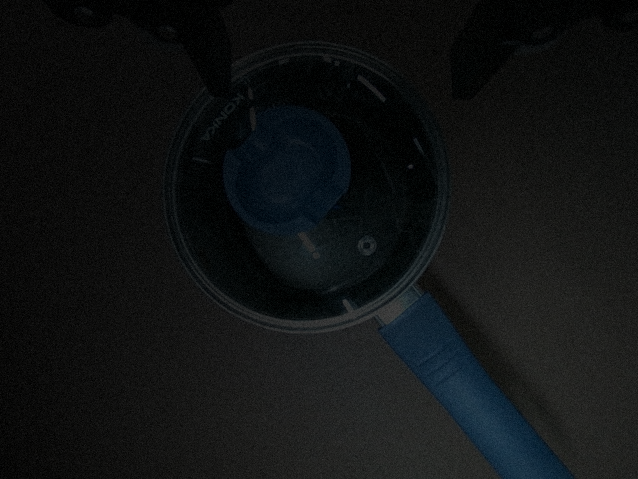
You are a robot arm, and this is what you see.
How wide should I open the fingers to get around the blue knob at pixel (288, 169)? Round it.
A gripper closing on the blue knob at pixel (288, 169) needs an opening of about 0.05 m.
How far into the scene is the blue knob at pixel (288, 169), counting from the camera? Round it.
The blue knob at pixel (288, 169) appears at a camera distance of 0.18 m.
